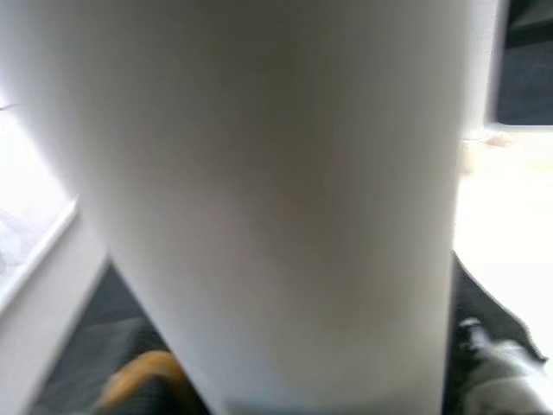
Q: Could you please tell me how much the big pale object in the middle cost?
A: I'm afraid the photo can't show what that object cost, so I can't tell.
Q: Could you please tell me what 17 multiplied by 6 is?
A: It is 102.
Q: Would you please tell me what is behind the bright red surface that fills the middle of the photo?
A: The surface filling the middle of the photo is actually a pale greyish white, not bright red.
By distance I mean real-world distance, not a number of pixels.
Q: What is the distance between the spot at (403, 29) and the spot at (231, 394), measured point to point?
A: about 6.9 cm
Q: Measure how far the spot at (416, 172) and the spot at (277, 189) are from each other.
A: about 1.8 cm
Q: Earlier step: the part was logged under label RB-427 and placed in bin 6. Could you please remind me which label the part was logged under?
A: It was RB-427.
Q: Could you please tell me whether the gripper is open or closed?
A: I'm sorry, but I can't tell whether the gripper is open or closed, as its jaws can't be made out clearly in this blurry photo.
